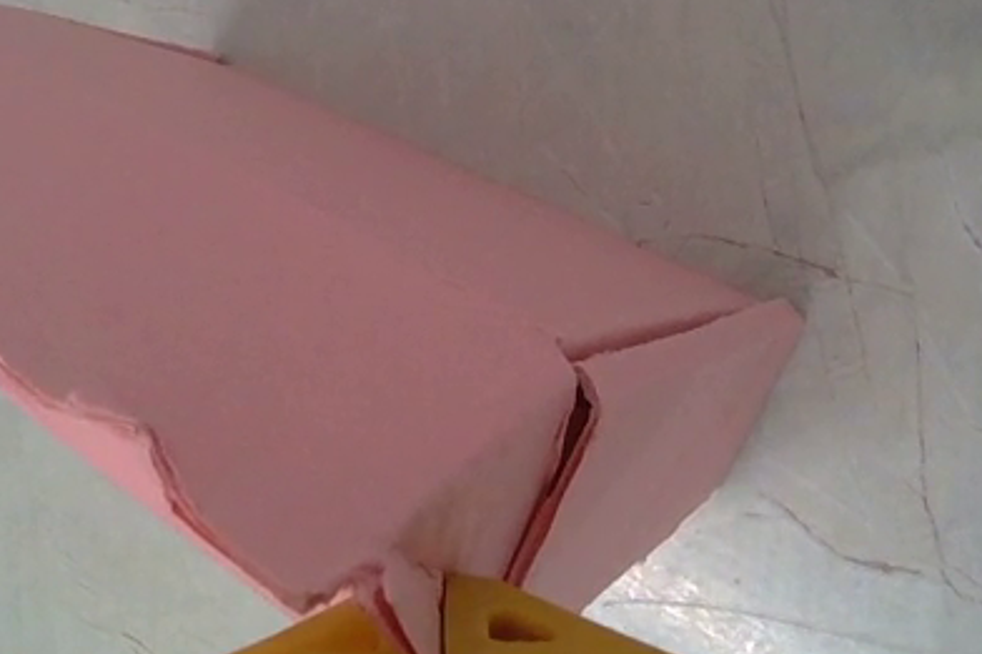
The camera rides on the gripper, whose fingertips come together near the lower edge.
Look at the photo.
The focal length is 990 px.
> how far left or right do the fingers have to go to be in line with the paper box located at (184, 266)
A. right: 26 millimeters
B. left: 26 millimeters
B. left: 26 millimeters
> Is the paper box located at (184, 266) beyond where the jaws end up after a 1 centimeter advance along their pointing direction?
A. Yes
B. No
A. Yes
